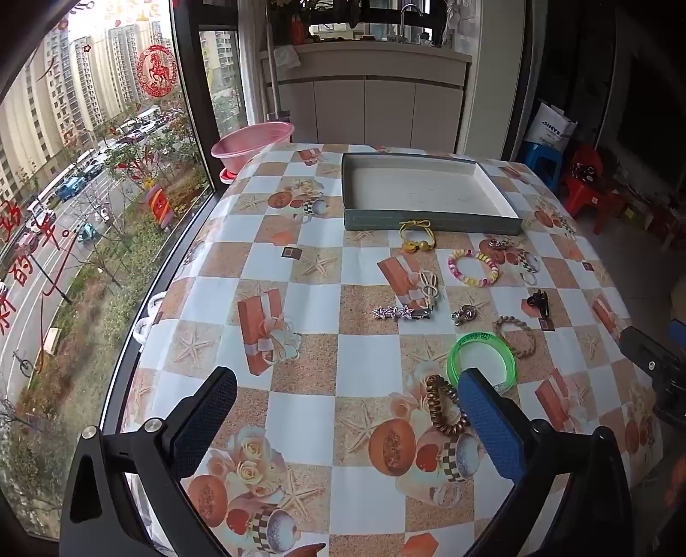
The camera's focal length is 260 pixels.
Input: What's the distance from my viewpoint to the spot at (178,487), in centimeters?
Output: 4.2 cm.
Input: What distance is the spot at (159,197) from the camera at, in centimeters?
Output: 77.5 cm.
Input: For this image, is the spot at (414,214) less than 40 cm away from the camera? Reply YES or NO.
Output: YES.
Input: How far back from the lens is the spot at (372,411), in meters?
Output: 0.220 m.
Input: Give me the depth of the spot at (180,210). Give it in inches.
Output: 37.0 in.
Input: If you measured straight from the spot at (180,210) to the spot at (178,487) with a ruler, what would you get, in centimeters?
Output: 119.4 cm.
